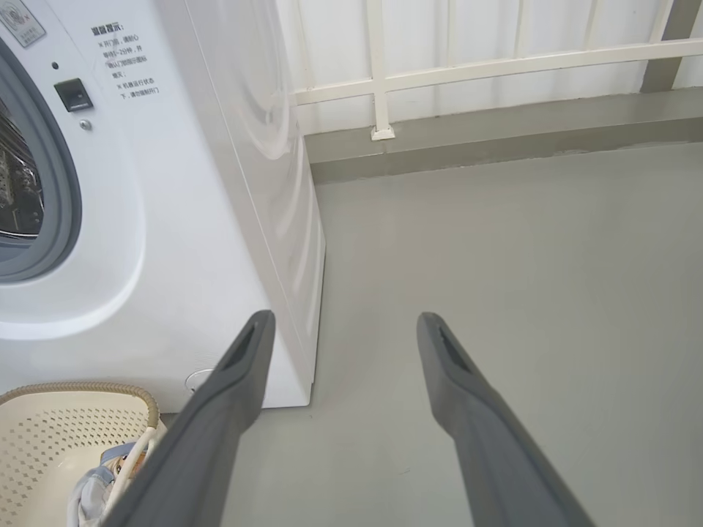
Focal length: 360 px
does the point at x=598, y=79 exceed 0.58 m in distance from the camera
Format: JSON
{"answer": true}
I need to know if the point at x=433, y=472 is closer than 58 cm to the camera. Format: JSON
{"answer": true}
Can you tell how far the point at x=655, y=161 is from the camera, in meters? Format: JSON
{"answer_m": 0.905}
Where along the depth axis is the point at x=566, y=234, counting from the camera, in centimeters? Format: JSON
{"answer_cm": 74.6}
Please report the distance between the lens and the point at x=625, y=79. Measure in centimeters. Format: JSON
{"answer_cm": 108.6}
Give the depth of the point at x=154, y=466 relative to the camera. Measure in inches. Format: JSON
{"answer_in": 2.2}
